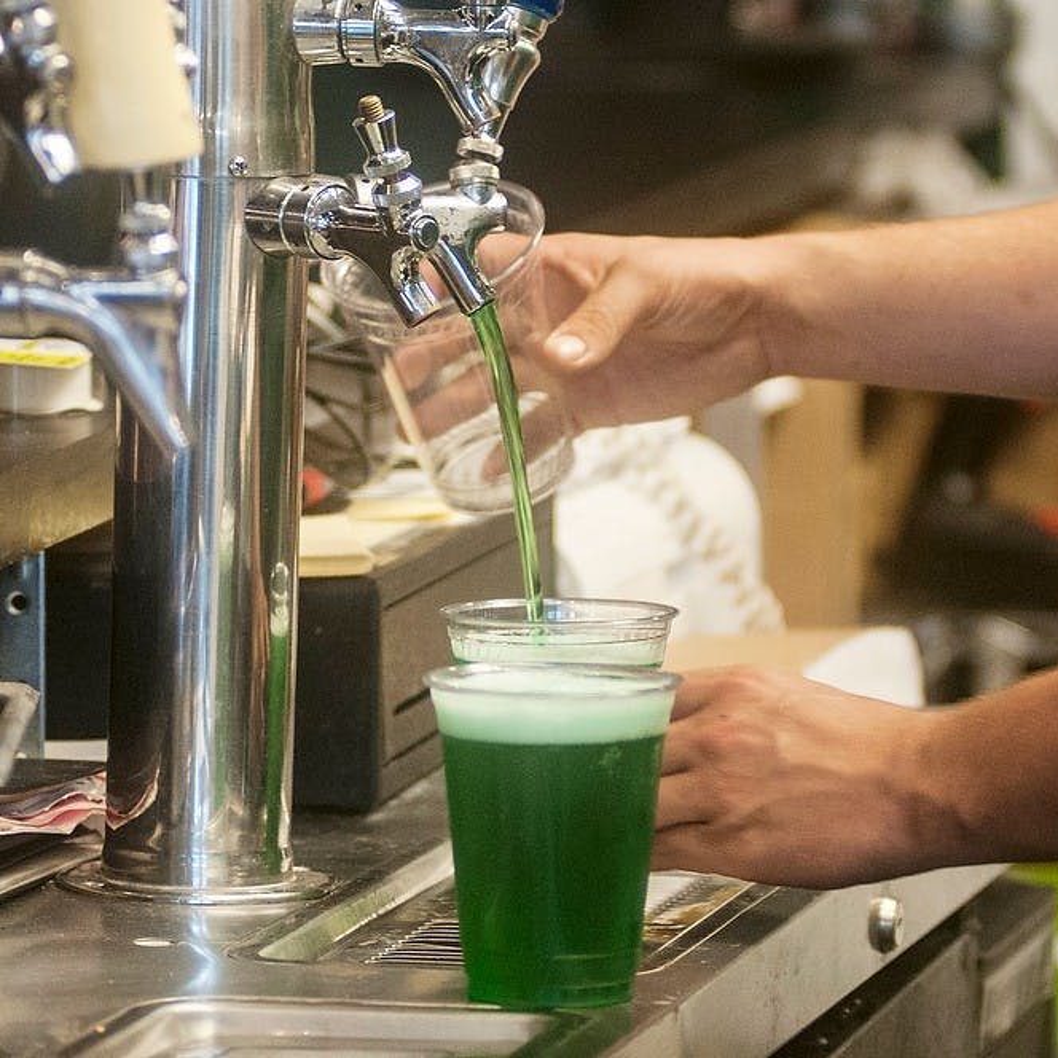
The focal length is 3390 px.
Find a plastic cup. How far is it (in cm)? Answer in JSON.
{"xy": [550, 824], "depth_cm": 141.1}
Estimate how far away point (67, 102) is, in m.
1.350
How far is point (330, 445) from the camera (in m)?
1.909
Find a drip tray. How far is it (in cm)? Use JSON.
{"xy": [431, 920], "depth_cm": 158.7}
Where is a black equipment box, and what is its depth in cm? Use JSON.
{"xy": [336, 652], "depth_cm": 172.1}
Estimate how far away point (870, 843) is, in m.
1.556
